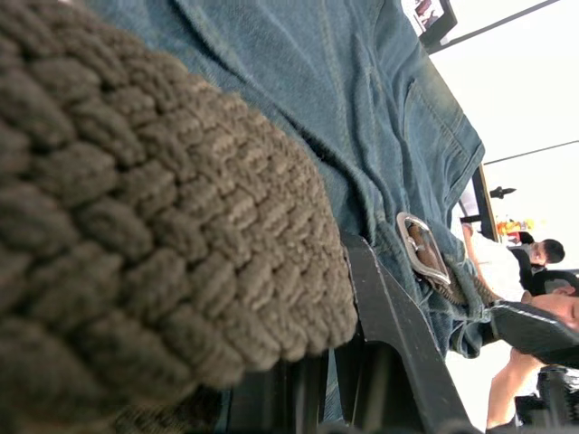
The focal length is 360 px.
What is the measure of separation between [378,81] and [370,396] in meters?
0.25

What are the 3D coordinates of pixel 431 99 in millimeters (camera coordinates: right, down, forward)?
(160, -134, 397)

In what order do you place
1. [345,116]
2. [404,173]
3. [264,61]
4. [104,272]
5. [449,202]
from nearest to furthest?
1. [104,272]
2. [264,61]
3. [345,116]
4. [404,173]
5. [449,202]

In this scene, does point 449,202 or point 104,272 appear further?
point 449,202

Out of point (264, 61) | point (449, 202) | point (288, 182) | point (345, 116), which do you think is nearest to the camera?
point (288, 182)

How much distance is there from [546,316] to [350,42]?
20.2 centimetres

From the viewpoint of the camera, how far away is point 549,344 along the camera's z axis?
7.61 inches

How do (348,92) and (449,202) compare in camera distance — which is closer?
(348,92)

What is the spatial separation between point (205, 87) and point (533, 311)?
21.2 cm

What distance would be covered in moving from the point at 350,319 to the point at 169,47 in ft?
0.27

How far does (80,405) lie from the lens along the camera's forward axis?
5.1cm

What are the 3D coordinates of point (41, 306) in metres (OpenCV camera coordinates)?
(-0.032, 0.012, 0.046)

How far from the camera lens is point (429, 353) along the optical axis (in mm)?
60

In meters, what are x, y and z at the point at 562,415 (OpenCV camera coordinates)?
(0.148, 0.106, 0.190)

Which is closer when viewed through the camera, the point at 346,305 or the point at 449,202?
the point at 346,305

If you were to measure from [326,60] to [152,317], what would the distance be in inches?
7.15

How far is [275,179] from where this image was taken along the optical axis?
6.3 centimetres

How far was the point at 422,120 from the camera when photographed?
1.268 feet

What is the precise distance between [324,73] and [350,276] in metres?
0.14

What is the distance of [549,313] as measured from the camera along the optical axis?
0.20 meters

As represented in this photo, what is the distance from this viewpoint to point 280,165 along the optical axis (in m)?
0.07

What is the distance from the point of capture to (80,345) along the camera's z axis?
4.9 cm

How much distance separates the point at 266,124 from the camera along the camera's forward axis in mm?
70
